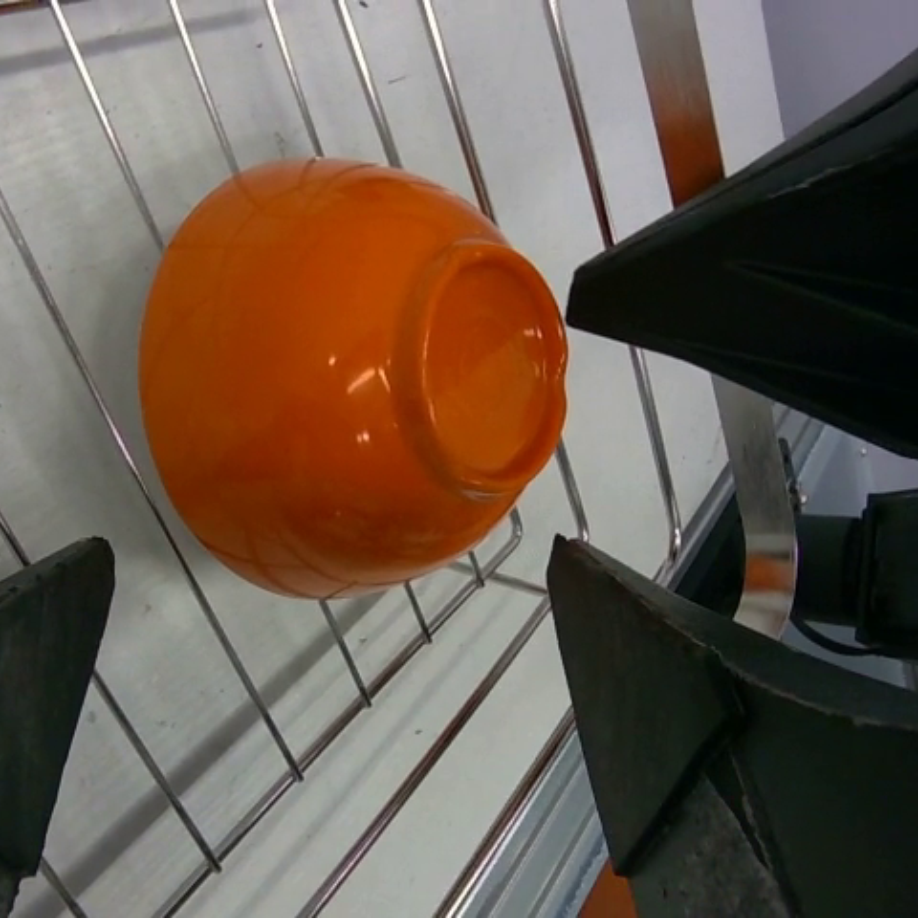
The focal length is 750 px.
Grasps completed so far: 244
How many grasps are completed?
244 grasps
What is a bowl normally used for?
It is used for holding or serving food.
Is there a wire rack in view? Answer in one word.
Yes
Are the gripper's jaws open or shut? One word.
Open
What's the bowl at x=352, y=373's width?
0.101m
